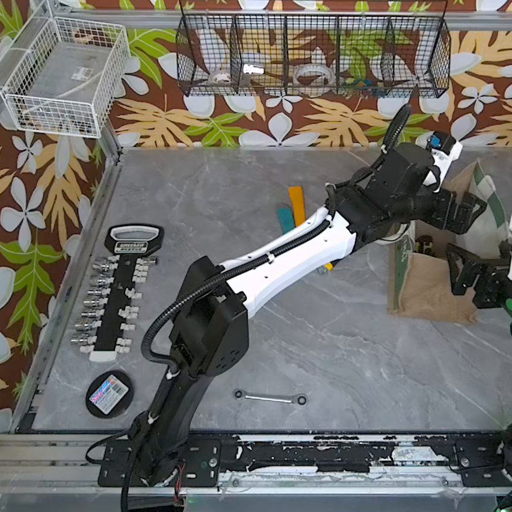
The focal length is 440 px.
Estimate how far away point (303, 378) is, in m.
0.851
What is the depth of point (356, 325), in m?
0.919
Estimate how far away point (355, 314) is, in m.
0.928
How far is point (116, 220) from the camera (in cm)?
109.0
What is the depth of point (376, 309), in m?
0.939
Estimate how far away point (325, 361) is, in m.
0.871
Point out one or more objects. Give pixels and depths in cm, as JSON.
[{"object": "socket set rail", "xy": [100, 331], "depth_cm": 89.6}, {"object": "black wire basket", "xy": [349, 46], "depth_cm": 97.9}]
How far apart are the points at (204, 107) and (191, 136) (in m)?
0.110
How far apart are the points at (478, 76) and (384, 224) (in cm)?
66.8
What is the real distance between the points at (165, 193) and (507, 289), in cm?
83.8
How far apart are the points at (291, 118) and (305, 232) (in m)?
0.678
